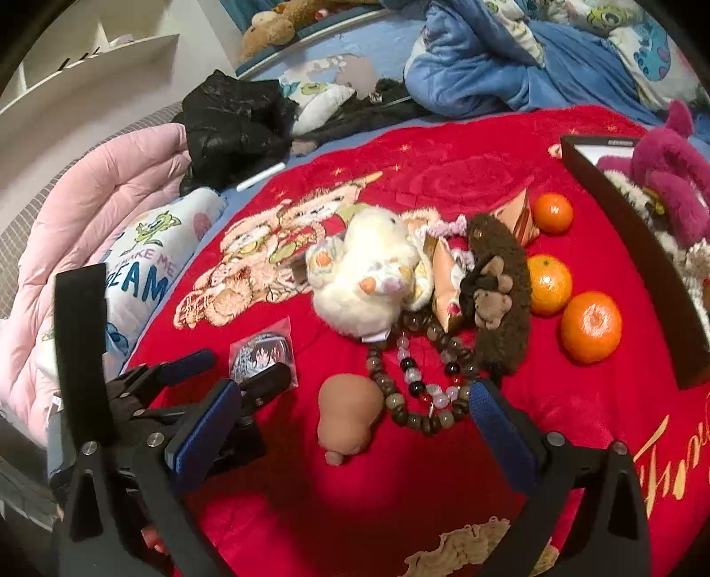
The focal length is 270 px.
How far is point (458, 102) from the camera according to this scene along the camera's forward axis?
0.490 m

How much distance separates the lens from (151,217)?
56.9 centimetres

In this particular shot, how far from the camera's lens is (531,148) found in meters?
0.300

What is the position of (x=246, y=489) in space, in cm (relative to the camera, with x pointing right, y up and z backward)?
(-6.7, -11.7, -13.1)

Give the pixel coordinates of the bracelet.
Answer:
[422, 377]

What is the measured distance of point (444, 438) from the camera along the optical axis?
0.393ft

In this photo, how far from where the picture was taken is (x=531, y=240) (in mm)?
190

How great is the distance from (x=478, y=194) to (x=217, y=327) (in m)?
0.313

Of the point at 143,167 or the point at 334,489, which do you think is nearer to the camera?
the point at 334,489

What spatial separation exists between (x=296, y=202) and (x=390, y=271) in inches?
13.58

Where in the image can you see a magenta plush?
(669, 182)

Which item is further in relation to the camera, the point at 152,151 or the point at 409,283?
the point at 152,151

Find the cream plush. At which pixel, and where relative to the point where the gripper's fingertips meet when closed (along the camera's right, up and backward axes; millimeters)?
[368, 275], offset (7, 50, -14)

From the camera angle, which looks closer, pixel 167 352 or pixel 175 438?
pixel 175 438

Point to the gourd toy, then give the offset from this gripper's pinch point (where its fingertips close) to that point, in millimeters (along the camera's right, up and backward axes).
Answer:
[350,410], offset (-3, -17, 3)

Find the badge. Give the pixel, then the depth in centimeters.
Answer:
(262, 350), 20.1 centimeters

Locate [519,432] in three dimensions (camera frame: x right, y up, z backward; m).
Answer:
(0.051, -0.041, -0.066)

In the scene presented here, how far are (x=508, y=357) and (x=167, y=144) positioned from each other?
1.121 metres

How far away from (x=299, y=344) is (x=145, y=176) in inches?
37.31

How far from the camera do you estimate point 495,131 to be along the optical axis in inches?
14.87

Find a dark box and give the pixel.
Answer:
(629, 248)

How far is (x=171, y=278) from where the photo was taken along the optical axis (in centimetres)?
45.0

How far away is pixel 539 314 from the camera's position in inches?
5.54
